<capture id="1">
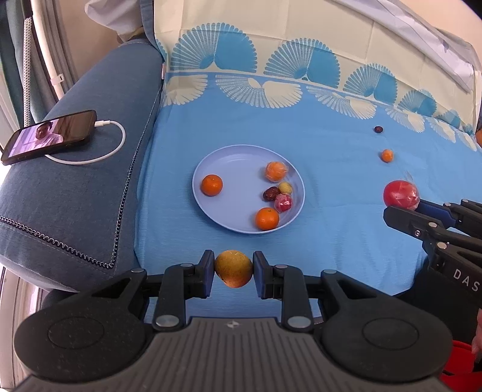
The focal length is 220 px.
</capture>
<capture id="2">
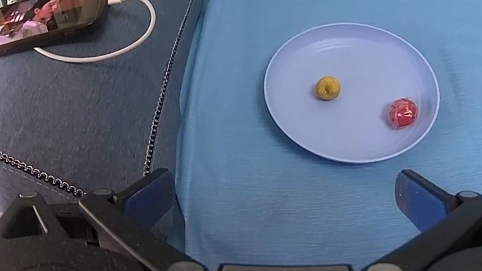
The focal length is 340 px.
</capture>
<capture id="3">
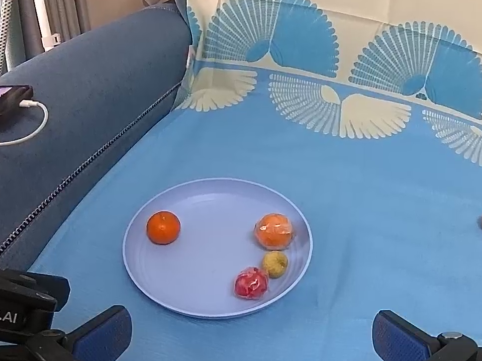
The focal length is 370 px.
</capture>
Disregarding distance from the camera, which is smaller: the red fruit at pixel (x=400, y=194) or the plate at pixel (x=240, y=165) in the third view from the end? the red fruit
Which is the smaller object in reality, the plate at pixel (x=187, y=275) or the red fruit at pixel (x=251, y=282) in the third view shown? the red fruit
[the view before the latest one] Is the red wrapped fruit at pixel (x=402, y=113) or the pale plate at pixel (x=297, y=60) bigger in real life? the pale plate
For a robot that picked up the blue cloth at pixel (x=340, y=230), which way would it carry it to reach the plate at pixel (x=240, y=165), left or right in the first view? left
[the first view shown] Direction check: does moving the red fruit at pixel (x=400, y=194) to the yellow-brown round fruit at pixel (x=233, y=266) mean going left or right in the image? left
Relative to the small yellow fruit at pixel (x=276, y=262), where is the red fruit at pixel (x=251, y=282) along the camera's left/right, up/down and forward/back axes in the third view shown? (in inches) 1.0 inches to the left, 0.7 inches down, 0.8 inches back
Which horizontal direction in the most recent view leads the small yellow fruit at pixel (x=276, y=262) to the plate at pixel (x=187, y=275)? left
